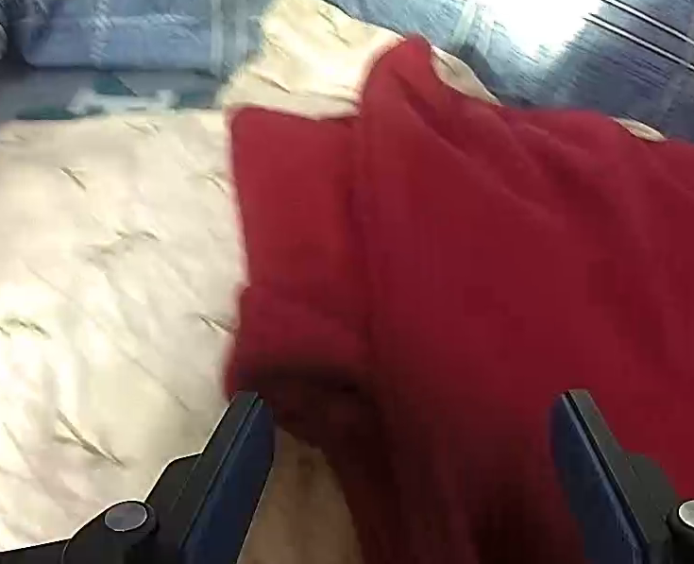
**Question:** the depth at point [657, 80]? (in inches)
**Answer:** From the viewpoint of this photo, point [657, 80] is 12.4 in away.

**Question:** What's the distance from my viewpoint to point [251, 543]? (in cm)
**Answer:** Measured from the camera, point [251, 543] is 13.9 cm away.

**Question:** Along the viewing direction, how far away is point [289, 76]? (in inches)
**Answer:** Point [289, 76] lies at roughly 11.7 in from the camera.

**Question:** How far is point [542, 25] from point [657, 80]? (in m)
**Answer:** The actual distance between point [542, 25] and point [657, 80] is close to 0.089 m.

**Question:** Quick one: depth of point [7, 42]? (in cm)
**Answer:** The camera is separated from point [7, 42] by 26.4 cm.

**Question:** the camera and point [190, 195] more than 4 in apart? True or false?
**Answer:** true

